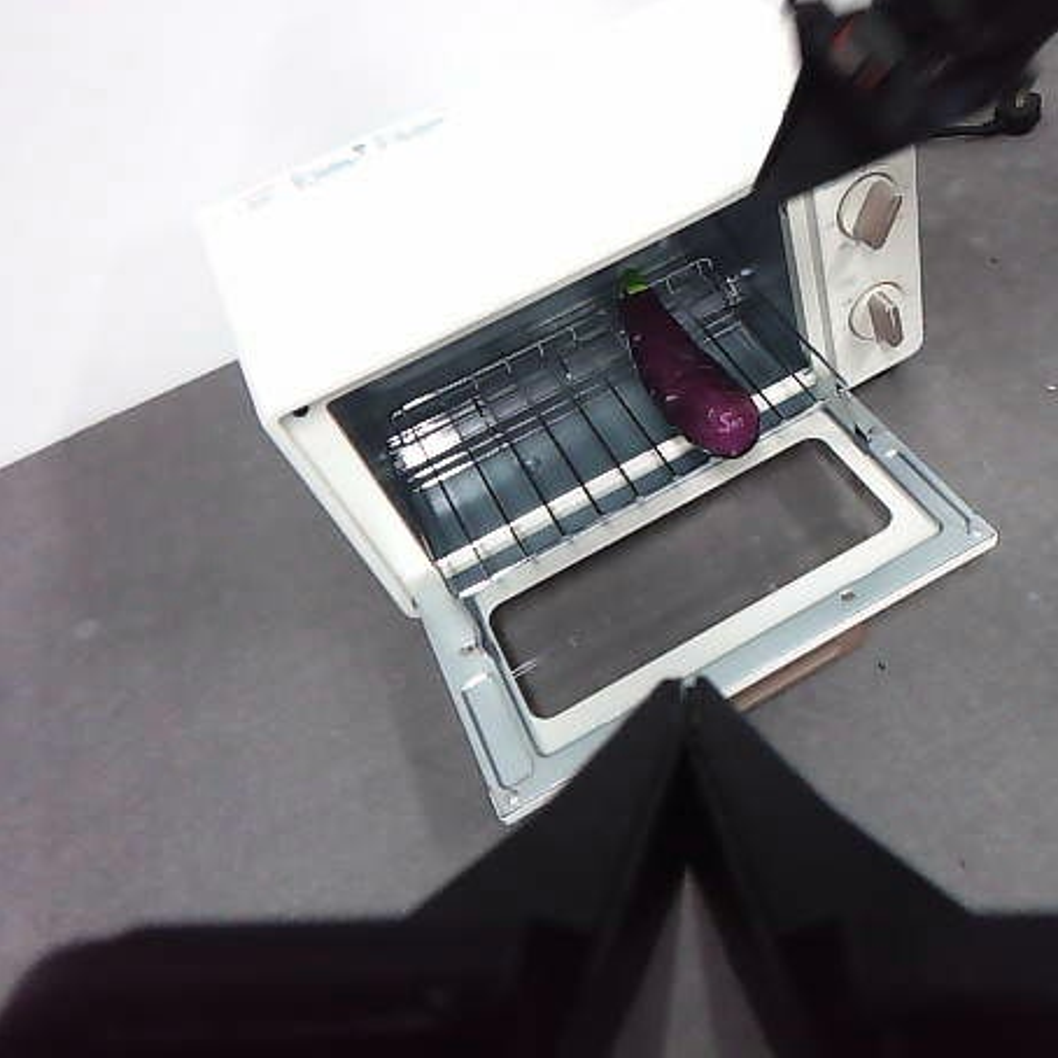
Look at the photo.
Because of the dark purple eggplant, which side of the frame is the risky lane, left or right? right
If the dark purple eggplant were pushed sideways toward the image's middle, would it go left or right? left
